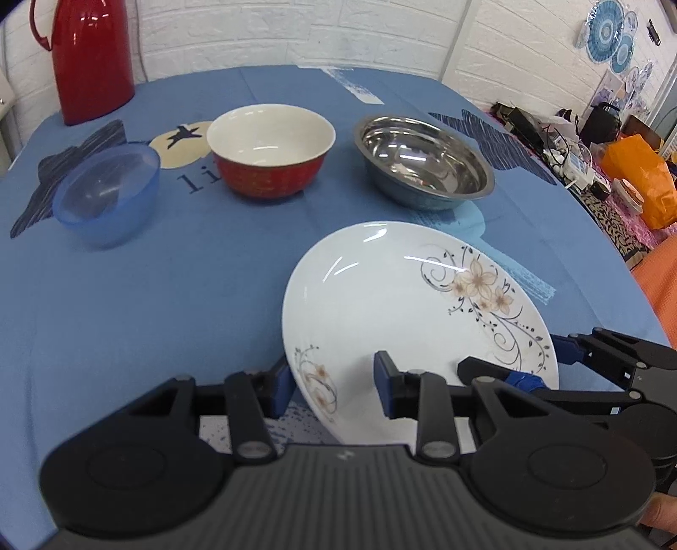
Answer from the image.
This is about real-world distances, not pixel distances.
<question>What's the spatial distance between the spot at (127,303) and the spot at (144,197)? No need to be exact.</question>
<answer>0.08 metres.</answer>
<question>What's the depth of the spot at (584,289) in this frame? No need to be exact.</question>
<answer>0.30 metres.</answer>
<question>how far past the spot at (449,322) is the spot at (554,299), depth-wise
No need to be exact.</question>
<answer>0.07 metres.</answer>
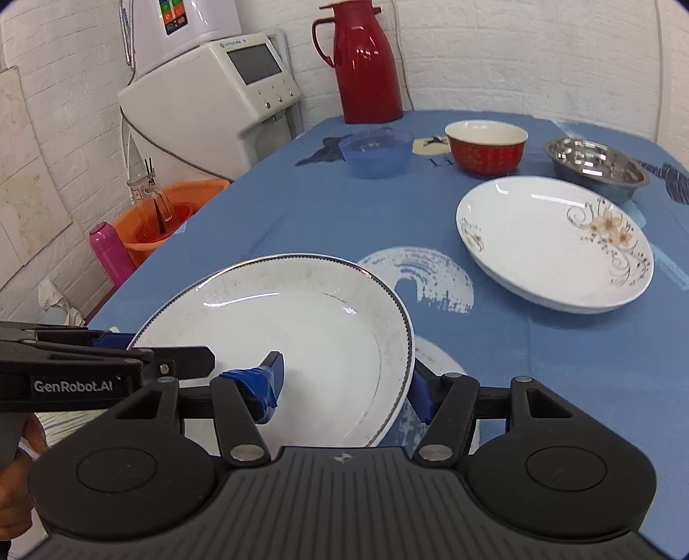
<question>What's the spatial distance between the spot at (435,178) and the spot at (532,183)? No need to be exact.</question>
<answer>0.13 metres.</answer>
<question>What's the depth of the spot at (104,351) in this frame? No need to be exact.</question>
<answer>0.11 metres.</answer>
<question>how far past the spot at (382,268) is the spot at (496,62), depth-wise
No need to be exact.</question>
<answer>0.28 metres.</answer>
